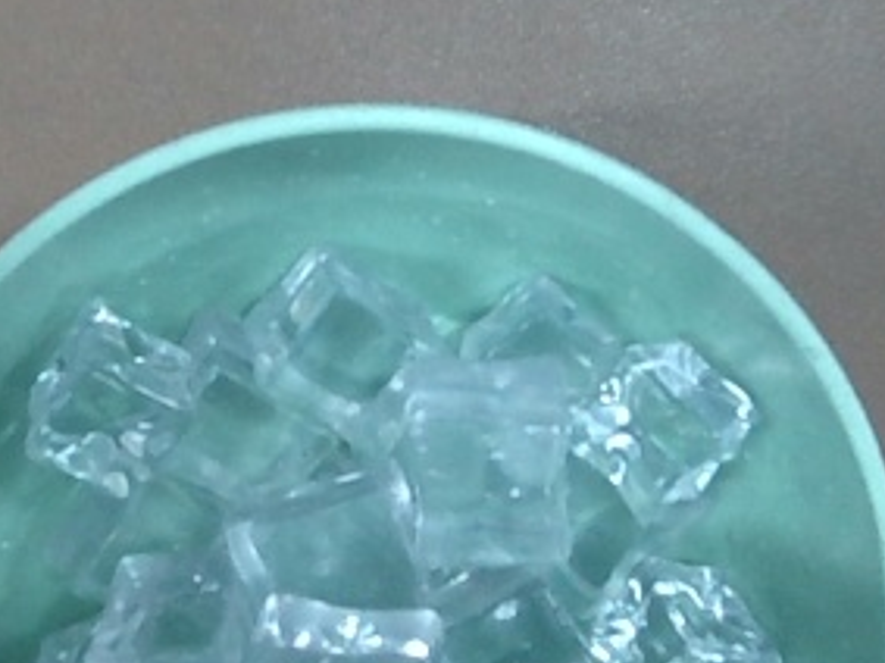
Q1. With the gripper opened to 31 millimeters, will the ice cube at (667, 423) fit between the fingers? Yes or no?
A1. yes

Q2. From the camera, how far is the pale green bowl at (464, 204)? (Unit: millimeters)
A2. 165 millimeters

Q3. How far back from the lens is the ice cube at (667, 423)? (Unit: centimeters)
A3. 17 centimeters

